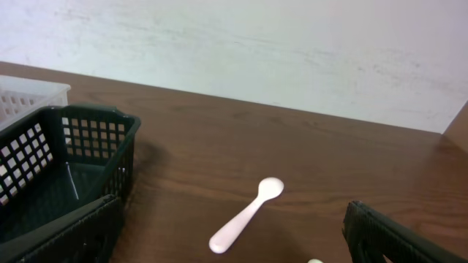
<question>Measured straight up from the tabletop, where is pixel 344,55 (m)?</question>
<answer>Roughly 0.154 m</answer>
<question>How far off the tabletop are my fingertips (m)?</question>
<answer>Roughly 0.171 m</answer>
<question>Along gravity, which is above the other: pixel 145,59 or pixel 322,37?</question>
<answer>Pixel 322,37</answer>
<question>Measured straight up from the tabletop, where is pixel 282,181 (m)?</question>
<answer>Roughly 0.000 m</answer>
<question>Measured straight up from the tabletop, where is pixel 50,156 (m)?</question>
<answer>Roughly 0.024 m</answer>
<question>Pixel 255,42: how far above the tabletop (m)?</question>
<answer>Roughly 0.150 m</answer>
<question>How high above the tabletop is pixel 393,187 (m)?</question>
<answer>Roughly 0.000 m</answer>
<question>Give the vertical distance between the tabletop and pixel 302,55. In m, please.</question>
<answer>Roughly 0.139 m</answer>
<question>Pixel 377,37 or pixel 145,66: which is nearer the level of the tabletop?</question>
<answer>Pixel 145,66</answer>
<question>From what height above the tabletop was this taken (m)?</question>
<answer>Roughly 0.249 m</answer>
